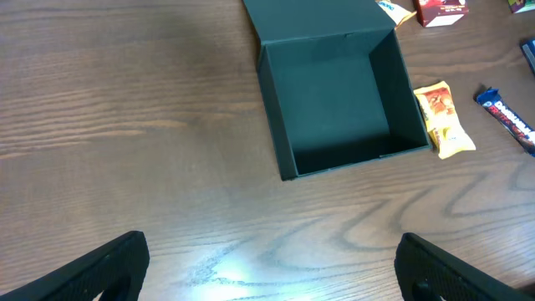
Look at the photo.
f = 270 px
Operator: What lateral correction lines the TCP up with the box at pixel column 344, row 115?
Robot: Right 4.8in
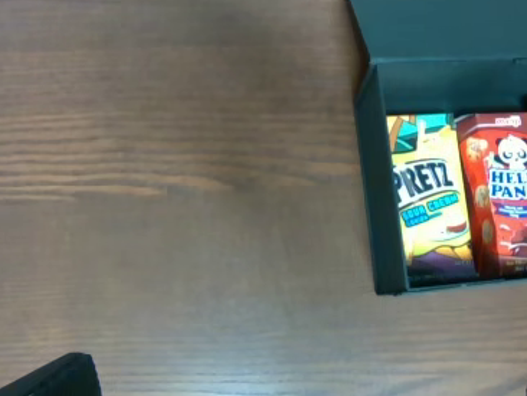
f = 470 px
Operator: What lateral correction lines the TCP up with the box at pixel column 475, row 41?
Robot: Right 5.5in
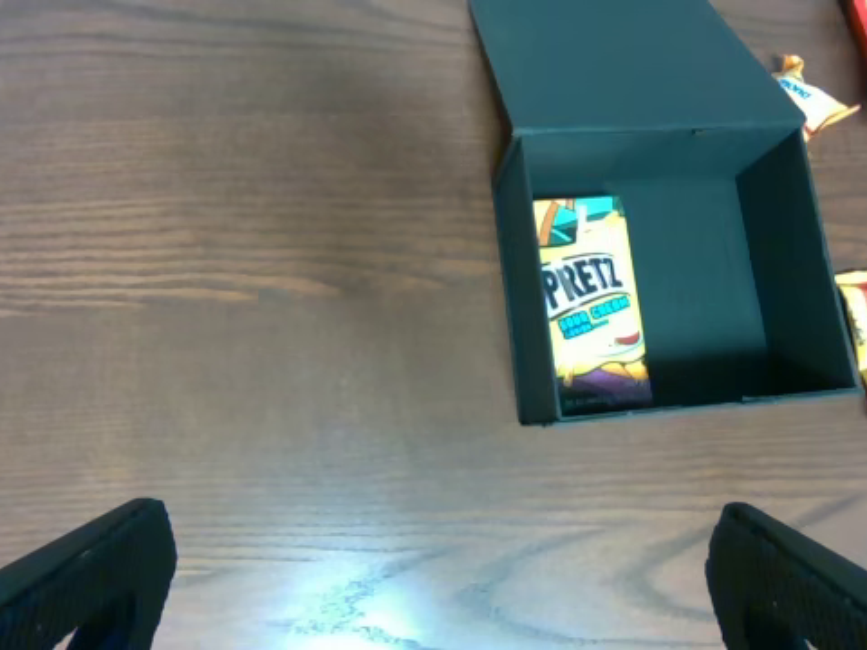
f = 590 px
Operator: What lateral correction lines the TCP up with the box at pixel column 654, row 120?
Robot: Right 5.6in
